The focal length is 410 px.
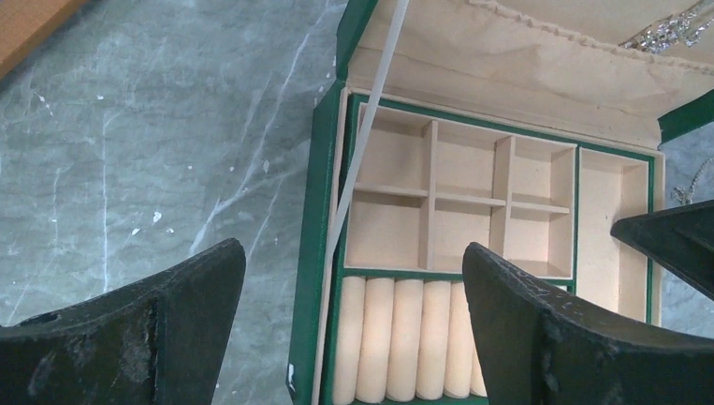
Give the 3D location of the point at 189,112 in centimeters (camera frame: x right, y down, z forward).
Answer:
(-9.7, -5.3, 23.7)

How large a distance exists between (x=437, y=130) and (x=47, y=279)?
0.221m

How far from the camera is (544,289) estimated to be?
9.6 centimetres

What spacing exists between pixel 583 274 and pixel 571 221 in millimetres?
38

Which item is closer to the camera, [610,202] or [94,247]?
[94,247]

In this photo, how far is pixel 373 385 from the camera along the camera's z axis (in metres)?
0.200

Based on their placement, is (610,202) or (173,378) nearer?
(173,378)

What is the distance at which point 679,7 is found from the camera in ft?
0.587

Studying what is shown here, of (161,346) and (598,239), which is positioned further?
(598,239)

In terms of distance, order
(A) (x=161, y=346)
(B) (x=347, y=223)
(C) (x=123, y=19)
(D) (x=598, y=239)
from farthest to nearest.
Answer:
(D) (x=598, y=239) > (C) (x=123, y=19) > (B) (x=347, y=223) > (A) (x=161, y=346)

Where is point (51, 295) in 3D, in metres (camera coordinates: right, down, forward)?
(-0.159, 0.049, 0.214)

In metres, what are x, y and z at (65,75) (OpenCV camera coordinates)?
(-0.157, -0.068, 0.220)

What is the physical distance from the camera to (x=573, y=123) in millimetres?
246

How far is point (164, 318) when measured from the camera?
9.2 cm

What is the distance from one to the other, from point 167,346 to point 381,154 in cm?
15.1

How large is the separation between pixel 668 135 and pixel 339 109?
0.232m

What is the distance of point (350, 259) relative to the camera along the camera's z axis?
0.206 metres

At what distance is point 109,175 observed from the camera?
0.735 ft

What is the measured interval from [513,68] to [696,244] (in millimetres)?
151

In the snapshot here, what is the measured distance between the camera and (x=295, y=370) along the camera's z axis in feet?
0.724

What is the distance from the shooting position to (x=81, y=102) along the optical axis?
222mm

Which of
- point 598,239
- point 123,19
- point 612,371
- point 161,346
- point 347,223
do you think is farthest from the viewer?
point 598,239

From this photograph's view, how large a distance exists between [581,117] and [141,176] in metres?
0.265
